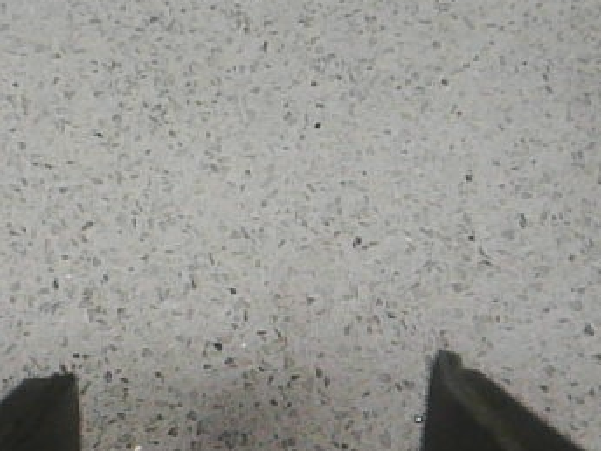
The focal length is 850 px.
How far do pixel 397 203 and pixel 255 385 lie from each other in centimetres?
6.9

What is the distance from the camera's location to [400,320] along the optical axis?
0.240 m

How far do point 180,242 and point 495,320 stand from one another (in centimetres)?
9.1

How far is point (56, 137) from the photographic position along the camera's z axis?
0.818 feet

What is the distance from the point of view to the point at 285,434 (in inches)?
8.83

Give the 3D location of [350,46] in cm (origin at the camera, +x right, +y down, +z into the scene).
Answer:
(1.6, -5.7, 27.3)

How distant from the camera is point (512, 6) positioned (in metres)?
0.286

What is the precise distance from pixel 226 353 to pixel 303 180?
0.057 m

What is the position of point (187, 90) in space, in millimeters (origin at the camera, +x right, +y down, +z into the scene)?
(-34, -41, 260)

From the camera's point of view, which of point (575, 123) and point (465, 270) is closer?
point (465, 270)

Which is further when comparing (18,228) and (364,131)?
(364,131)

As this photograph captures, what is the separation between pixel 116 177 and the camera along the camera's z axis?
0.809 ft

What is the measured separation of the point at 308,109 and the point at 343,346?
75 mm

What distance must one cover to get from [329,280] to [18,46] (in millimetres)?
119

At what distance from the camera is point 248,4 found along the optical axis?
0.275 meters

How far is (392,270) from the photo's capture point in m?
0.246

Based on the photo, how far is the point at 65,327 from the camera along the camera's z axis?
0.228m

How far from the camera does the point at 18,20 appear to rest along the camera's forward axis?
10.36 inches

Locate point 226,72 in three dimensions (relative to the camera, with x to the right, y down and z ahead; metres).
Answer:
(-0.023, -0.047, 0.264)

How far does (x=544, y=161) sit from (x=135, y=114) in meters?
0.124

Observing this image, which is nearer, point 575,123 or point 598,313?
point 598,313
